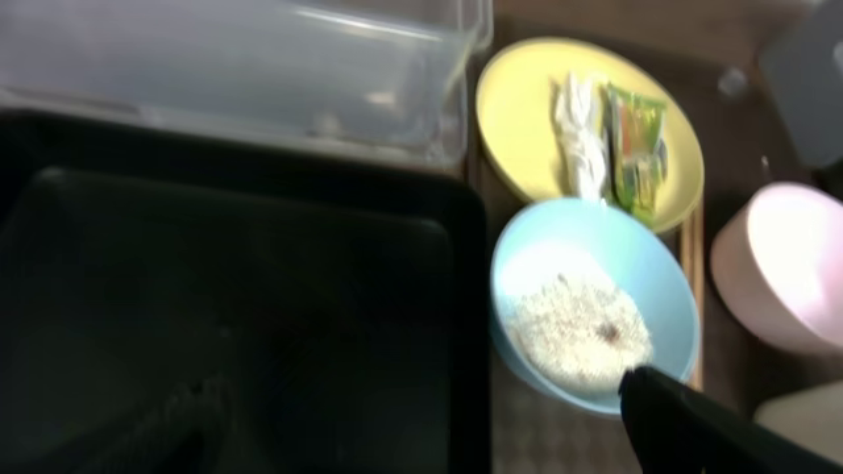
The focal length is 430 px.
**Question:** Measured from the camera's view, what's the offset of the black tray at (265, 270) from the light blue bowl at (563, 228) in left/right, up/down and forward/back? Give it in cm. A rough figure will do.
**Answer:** Left by 18 cm, down by 2 cm, back by 3 cm

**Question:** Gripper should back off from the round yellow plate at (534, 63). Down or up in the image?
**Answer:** Down

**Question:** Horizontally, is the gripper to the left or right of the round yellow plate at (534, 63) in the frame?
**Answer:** Left

